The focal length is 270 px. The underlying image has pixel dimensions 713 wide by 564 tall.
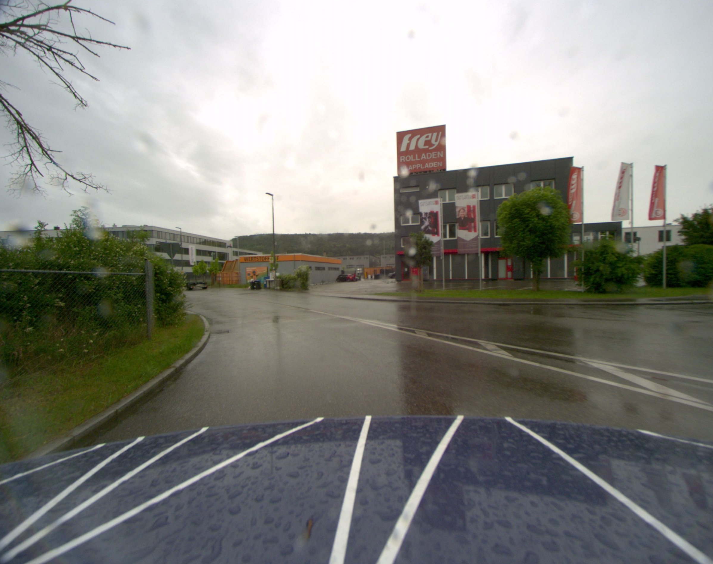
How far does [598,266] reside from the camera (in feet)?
44.5

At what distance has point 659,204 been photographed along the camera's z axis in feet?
47.8

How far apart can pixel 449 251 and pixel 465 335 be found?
2330 centimetres

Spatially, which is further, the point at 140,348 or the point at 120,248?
the point at 120,248

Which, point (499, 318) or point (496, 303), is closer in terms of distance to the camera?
point (499, 318)

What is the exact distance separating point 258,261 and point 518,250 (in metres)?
36.4

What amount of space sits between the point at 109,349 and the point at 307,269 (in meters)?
22.0

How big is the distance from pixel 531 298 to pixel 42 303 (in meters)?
16.4

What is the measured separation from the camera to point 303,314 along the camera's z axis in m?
12.2

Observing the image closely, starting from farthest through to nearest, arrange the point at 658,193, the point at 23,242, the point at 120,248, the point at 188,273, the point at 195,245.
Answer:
the point at 195,245, the point at 188,273, the point at 658,193, the point at 120,248, the point at 23,242

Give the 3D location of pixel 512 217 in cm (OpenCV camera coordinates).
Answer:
(893, -370, 1506)

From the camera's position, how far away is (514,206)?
596 inches

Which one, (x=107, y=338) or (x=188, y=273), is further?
(x=188, y=273)

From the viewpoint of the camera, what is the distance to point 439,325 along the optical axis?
851cm

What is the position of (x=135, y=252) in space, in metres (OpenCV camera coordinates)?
(-7.45, -0.98, 9.63)

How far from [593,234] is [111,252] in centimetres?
5698

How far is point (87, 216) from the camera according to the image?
1017 cm

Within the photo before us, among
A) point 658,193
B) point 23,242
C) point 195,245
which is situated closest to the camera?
point 23,242

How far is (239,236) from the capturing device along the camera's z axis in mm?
44658

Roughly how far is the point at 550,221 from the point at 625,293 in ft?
18.5

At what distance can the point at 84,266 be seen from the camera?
6.31 m

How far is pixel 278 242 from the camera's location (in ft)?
99.2

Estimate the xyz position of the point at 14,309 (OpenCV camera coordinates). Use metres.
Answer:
(-5.71, 0.46, 4.87)
